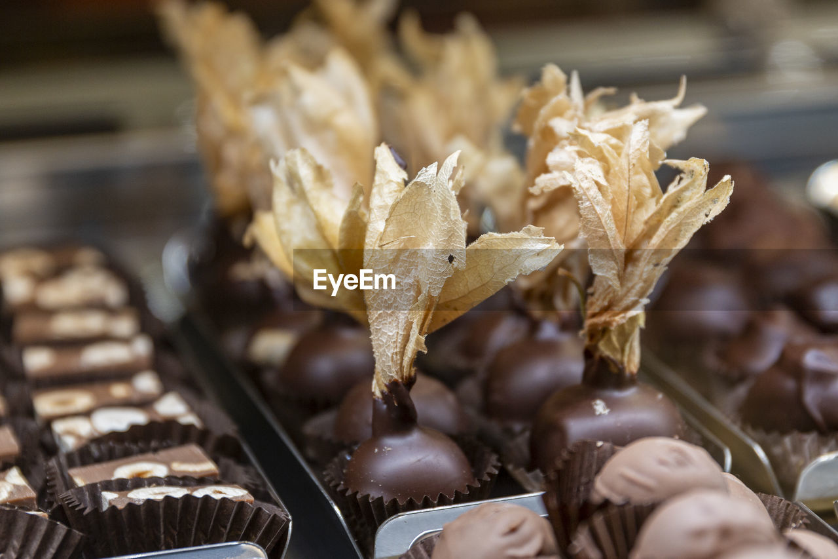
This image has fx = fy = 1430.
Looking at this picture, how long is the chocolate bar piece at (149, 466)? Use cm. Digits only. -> 2.8
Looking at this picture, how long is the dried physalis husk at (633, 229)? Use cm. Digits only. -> 4.2
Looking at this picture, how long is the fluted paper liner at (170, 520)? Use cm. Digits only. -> 3.9
